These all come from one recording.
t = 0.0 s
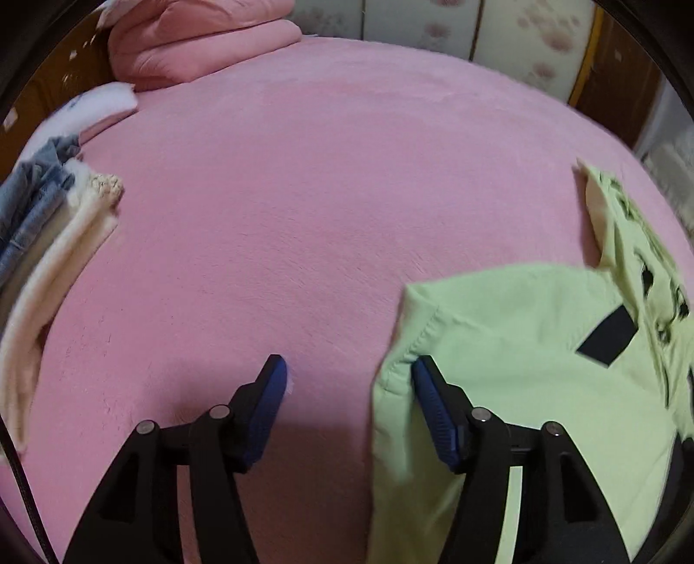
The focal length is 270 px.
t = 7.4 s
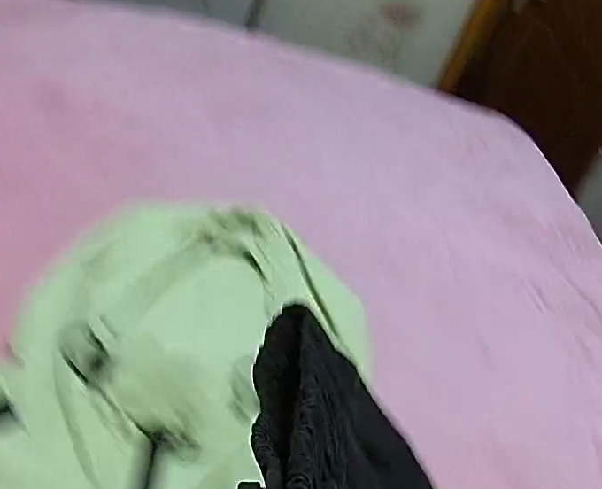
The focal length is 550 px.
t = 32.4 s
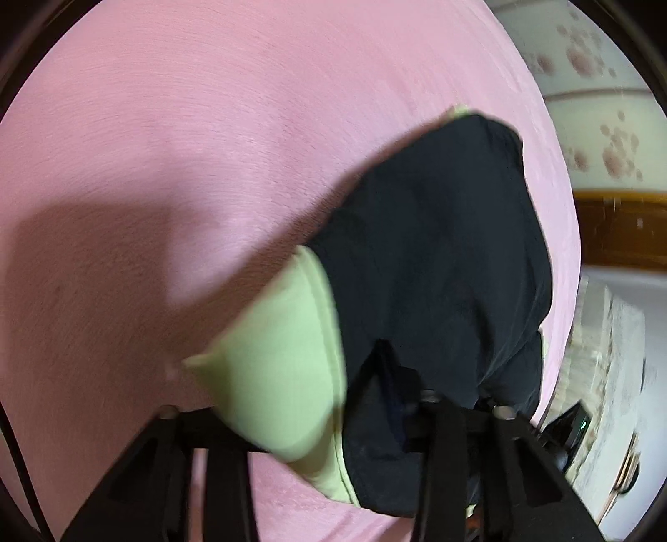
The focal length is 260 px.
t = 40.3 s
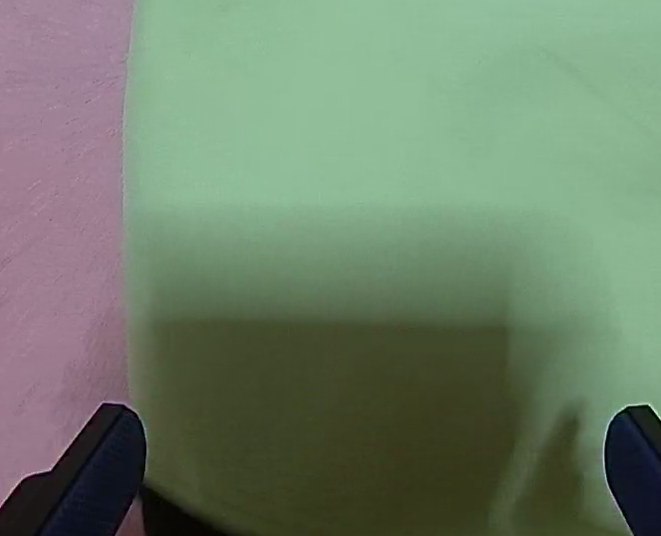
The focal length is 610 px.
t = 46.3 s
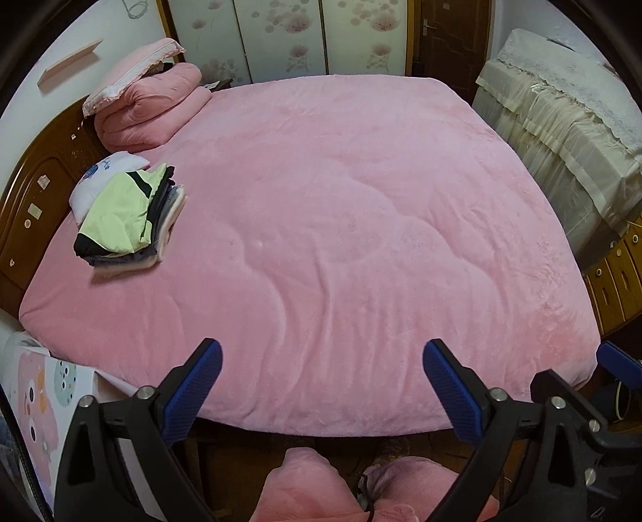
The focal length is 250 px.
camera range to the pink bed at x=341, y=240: 47 cm
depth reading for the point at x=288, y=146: 69 cm
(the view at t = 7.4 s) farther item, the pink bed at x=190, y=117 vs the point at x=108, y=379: the pink bed at x=190, y=117
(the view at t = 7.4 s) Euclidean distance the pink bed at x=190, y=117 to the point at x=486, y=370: 45 cm
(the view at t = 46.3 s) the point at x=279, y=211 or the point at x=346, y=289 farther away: the point at x=279, y=211
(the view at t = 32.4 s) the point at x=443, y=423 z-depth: 6 cm
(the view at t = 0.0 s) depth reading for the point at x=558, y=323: 13 cm
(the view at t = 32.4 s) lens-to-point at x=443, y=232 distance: 15 cm
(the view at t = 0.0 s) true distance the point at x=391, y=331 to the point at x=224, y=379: 8 cm
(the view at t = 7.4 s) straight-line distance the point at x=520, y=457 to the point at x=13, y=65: 75 cm
